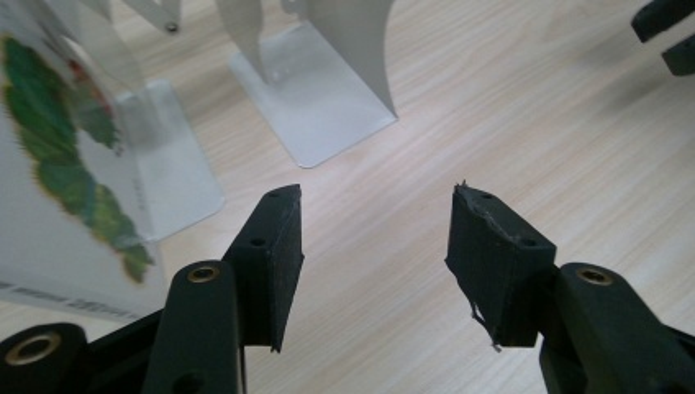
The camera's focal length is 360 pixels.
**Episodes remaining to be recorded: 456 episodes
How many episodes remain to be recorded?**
There are 456 episodes remaining to be recorded.

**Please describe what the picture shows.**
The picture shows a black two-fingered gripper open above a light wooden surface, with pale metal bookends and a white book bearing a green caterpillar illustration on the left.

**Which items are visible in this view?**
Visible items include black gripper fingers, pale metal bookends, a white illustrated book, a light wood-grain surface and dark objects at the upper right edge.

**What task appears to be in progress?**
The activity appears to involve handling or arranging a book near metal bookends.

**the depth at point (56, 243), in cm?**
Approximately 14.0 cm

